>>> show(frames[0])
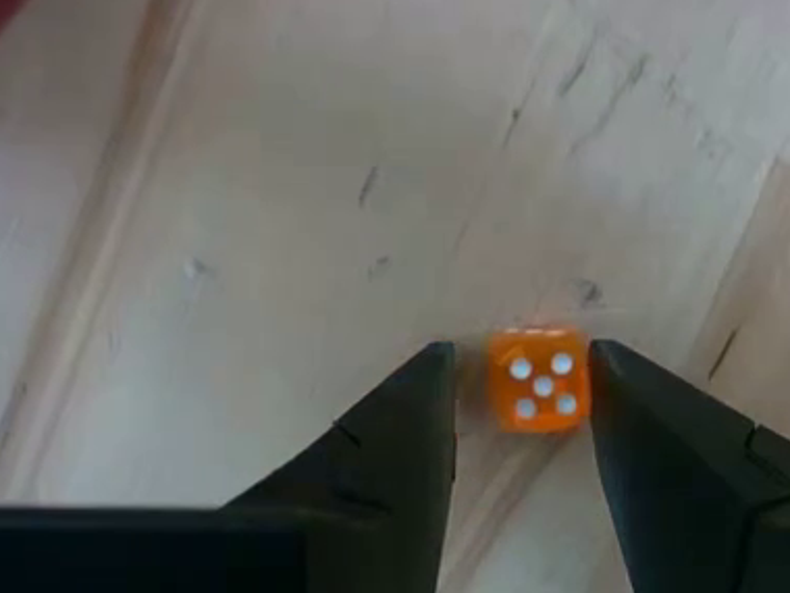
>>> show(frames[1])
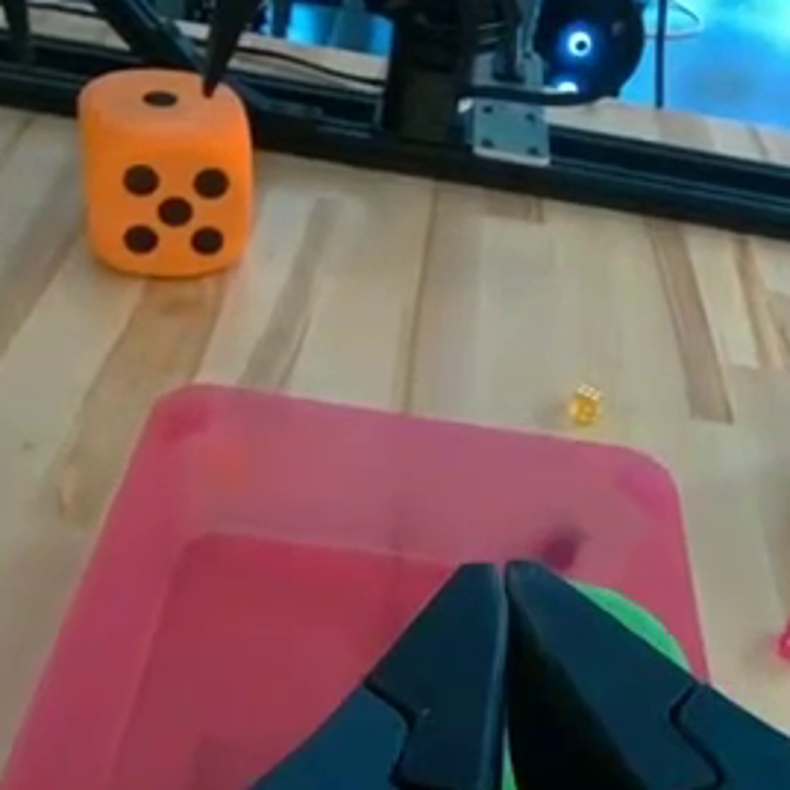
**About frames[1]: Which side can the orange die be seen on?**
left

